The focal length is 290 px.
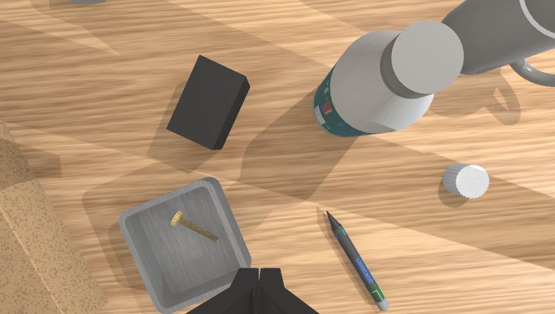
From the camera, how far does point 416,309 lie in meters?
0.272

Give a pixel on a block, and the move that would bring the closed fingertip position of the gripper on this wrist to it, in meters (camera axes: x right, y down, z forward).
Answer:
(209, 104), offset (-0.044, -0.111, 0.065)

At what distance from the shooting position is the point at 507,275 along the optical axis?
10.70 inches

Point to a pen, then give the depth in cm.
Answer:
[358,263], 26.0 cm

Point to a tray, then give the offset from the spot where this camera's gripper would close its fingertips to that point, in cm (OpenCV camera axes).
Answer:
(182,251), offset (-7.9, 1.8, 10.8)

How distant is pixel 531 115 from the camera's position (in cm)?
26.6

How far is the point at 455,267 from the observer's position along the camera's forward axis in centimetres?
27.1

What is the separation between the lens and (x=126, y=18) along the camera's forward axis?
260 millimetres

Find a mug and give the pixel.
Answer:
(504,35)

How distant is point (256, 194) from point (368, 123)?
140 mm

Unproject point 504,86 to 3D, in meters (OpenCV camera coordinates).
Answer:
(0.210, -0.066, 0.265)

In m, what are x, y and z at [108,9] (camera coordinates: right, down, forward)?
(-0.154, -0.134, 0.259)

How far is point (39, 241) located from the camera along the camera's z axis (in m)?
0.235

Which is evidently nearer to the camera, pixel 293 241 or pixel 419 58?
pixel 419 58

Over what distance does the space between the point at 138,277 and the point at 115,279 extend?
2.2cm

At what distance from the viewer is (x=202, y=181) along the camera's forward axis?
0.239 m

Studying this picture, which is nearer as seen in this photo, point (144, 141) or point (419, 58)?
point (419, 58)

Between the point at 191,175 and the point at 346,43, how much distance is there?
0.188 m

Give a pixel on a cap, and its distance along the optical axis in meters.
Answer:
[466,180], 0.248 meters

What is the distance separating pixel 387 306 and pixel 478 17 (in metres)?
0.250

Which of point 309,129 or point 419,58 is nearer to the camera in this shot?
point 419,58

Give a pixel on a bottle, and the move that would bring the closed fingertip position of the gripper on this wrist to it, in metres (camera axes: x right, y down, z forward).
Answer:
(387,80), offset (0.059, -0.104, -0.031)

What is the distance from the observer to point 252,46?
0.261 metres
